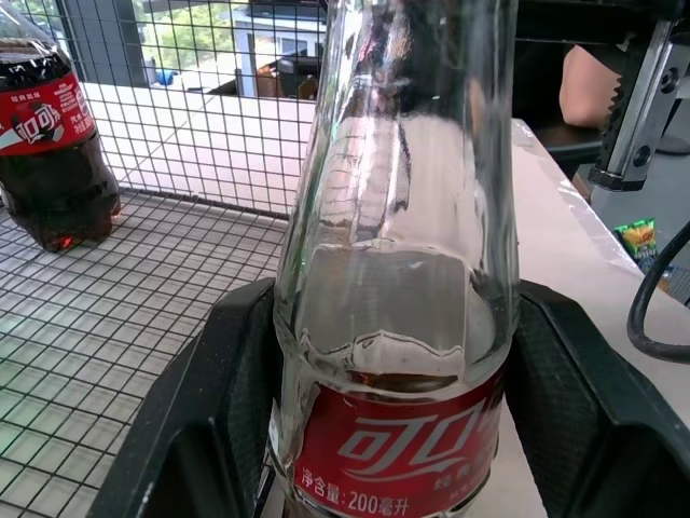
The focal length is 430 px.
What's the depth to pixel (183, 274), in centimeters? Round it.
26 centimeters
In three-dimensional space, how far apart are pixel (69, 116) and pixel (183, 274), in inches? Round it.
4 inches
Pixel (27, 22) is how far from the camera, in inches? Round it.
9 inches
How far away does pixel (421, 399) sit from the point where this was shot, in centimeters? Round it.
7 centimeters
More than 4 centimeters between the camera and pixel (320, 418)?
yep
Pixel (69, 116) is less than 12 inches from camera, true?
yep
